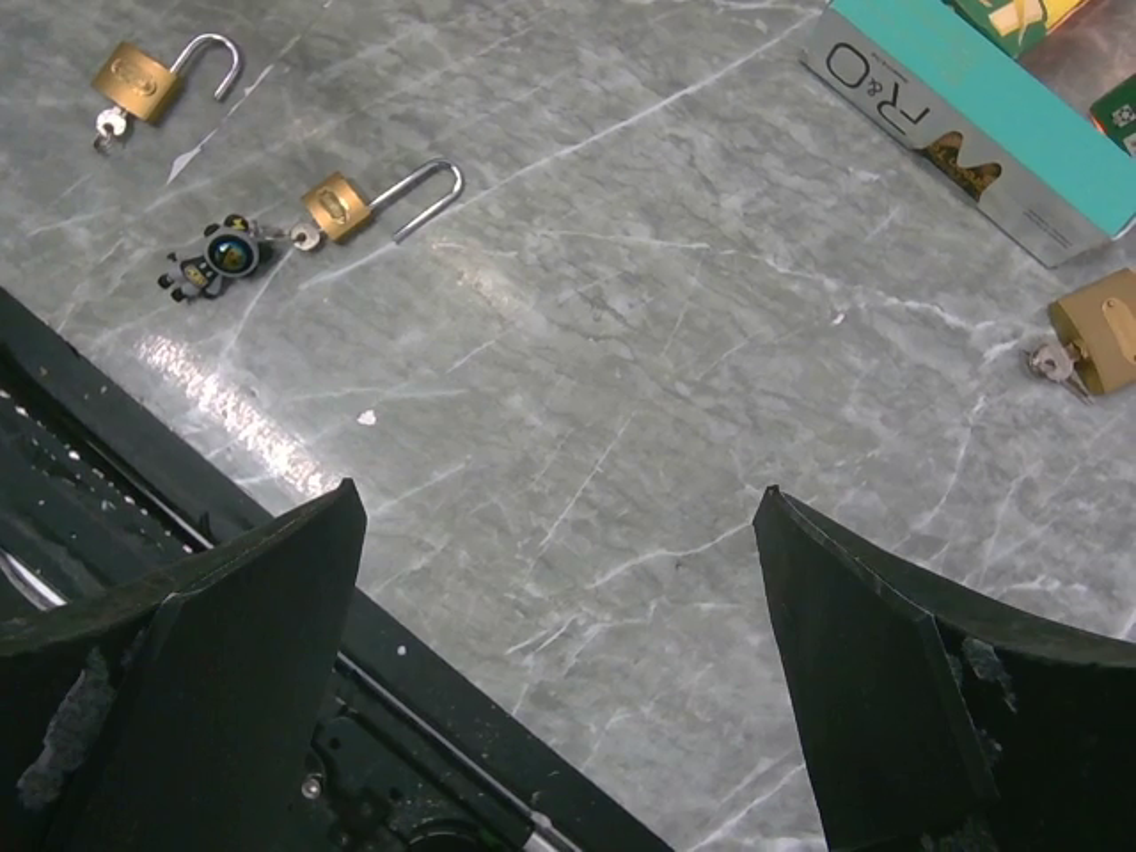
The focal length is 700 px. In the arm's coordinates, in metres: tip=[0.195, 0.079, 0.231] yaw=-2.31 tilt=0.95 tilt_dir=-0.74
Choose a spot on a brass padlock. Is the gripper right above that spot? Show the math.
Brass padlock: pixel (135, 80)
Going straight down, the gripper lands at: (574, 489)
Offset right in the image ~ -0.240 m
Offset up in the image ~ 0.221 m
Image right, in the arm's axes = (cos(yaw), sin(yaw)) = (cos(-2.31), sin(-2.31)) = (-0.674, -0.739)
Image up, in the arm's axes = (-sin(yaw), cos(yaw)) = (0.739, -0.674)
Move = offset right * image right + offset up * image up = -0.240 * (-0.674, -0.739) + 0.221 * (0.739, -0.674) = (0.325, 0.028) m
Goal = tip + move = (0.195, 0.079) + (0.325, 0.028) = (0.520, 0.107) m
Distance to move = sqrt(0.325**2 + 0.028**2) = 0.326 m
Lined up (within 0.02 m)? 0.326 >= 0.02, so no
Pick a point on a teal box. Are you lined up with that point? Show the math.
Teal box: pixel (925, 75)
Going straight down, the gripper lands at: (574, 489)
Offset right in the image ~ 0.176 m
Offset up in the image ~ 0.208 m
Image right, in the arm's axes = (cos(yaw), sin(yaw)) = (cos(-2.31), sin(-2.31)) = (-0.674, -0.739)
Image up, in the arm's axes = (-sin(yaw), cos(yaw)) = (0.739, -0.674)
Move = offset right * image right + offset up * image up = 0.176 * (-0.674, -0.739) + 0.208 * (0.739, -0.674) = (0.035, -0.270) m
Goal = tip + move = (0.195, 0.079) + (0.035, -0.270) = (0.230, -0.191) m
Distance to move = sqrt(0.035**2 + (-0.270)**2) = 0.272 m
Lined up (within 0.02 m)? 0.272 >= 0.02, so no
